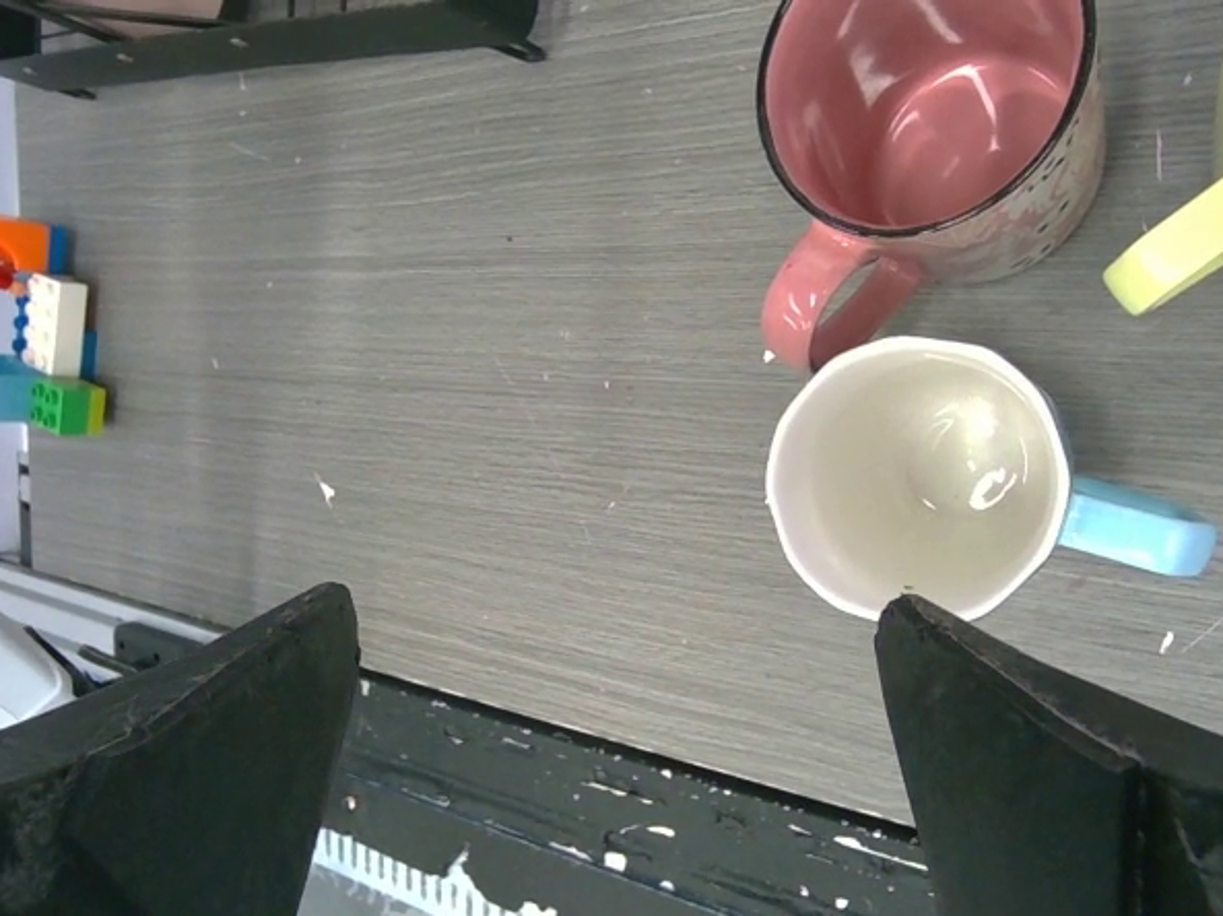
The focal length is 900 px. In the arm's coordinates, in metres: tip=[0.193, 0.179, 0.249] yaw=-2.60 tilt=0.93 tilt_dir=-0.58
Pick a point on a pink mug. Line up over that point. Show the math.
Pink mug: pixel (931, 108)
Where the gripper would land: (857, 539)
Offset right in the image ≈ 0.003 m
Offset up in the image ≈ 0.155 m
Image right, in the arm's axes = (cos(yaw), sin(yaw)) = (cos(-2.60), sin(-2.60)) = (-0.857, -0.516)
Image up, in the arm's axes = (-sin(yaw), cos(yaw)) = (0.516, -0.857)
Move = offset right × image right + offset up × image up = 0.003 × (-0.857, -0.516) + 0.155 × (0.516, -0.857) = (0.077, -0.134) m
Target = tip + move = (0.193, 0.179) + (0.077, -0.134) = (0.270, 0.045) m
Distance to move = √(0.077² + (-0.134)²) = 0.155 m
Lined up before moving (within 0.02 m)? 0.155 ≥ 0.02, so no
